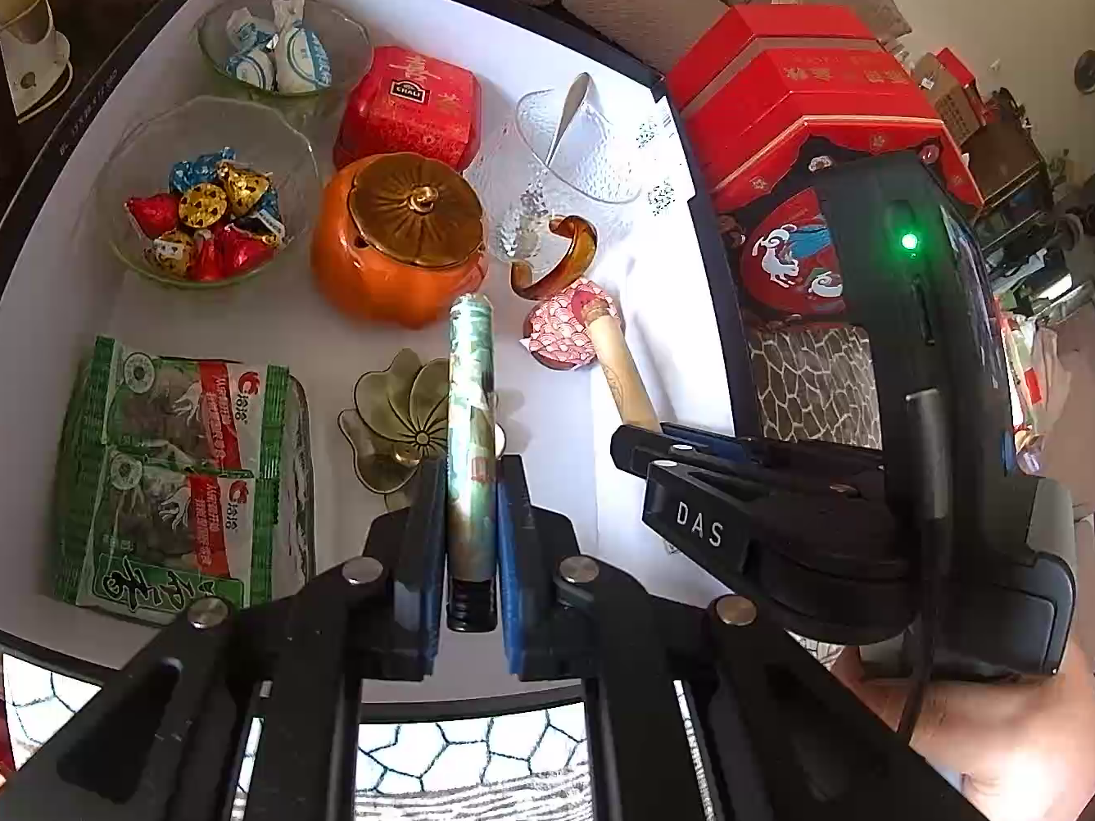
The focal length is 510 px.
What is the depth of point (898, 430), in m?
0.071
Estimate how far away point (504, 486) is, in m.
0.103
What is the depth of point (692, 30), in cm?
80.2
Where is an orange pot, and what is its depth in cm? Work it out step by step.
Position in the image: (400, 225)
Edges: (317, 222), (486, 255)
Apparent size = sqrt((486 - 317)**2 + (255 - 222)**2) = 172 px
Physical size ~ 7.8 cm
Distance = focal length * physical size / apparent size = 510 * 7.8 / 172 = 23.1 cm
